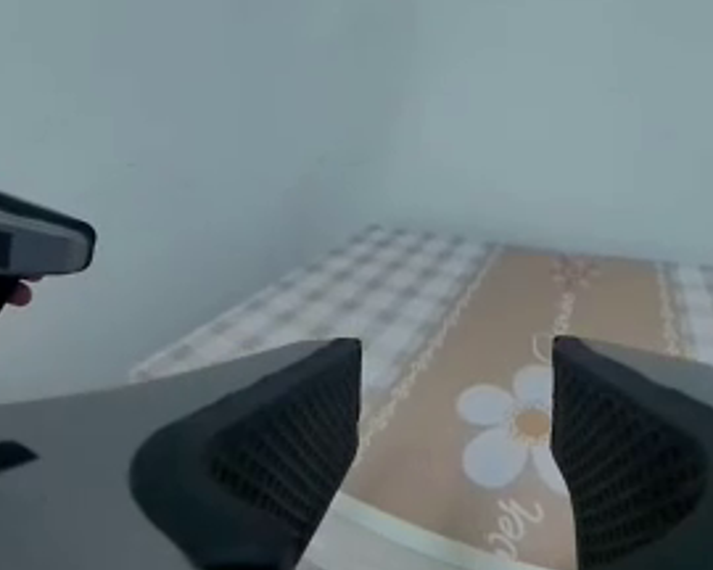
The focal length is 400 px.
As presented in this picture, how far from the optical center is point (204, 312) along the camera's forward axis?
119.3 centimetres

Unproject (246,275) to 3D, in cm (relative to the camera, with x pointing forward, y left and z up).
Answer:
(128.2, 33.7, 2.1)

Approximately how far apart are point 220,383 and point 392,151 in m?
0.906

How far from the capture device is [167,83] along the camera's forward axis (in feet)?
3.002

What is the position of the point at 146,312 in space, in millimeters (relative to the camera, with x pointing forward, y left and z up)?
(1052, 537, -92)

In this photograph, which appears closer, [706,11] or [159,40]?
[706,11]

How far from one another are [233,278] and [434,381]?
2.905ft

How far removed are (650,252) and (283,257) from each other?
3.473 ft

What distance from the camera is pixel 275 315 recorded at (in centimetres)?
66.4

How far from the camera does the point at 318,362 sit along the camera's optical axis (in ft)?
0.322

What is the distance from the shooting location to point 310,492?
0.096m

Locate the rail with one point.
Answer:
[429, 568]

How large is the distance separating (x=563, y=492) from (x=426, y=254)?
0.521 m

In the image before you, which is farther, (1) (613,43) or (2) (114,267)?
(2) (114,267)

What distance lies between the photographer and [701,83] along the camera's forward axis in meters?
0.469

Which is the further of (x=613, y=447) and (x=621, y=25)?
(x=621, y=25)

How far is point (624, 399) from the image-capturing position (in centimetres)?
6.8

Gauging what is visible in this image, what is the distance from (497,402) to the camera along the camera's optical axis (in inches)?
17.65
